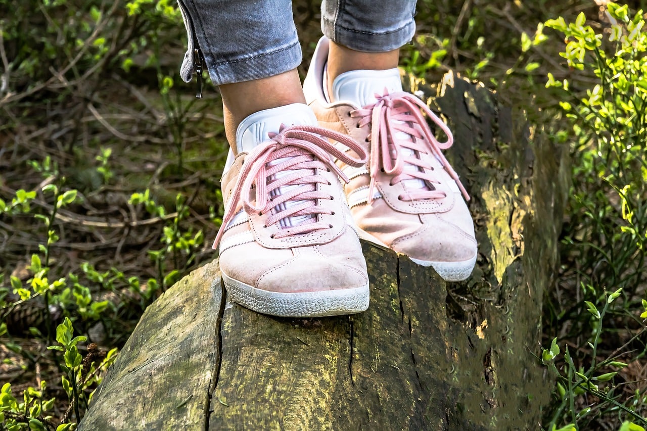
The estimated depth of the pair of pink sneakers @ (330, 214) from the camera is 59 cm.
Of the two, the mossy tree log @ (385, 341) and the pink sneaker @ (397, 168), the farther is the pink sneaker.
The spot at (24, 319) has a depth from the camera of 80 cm.
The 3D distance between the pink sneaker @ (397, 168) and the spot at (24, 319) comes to 39 cm.
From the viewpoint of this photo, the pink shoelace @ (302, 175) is 60 cm away.
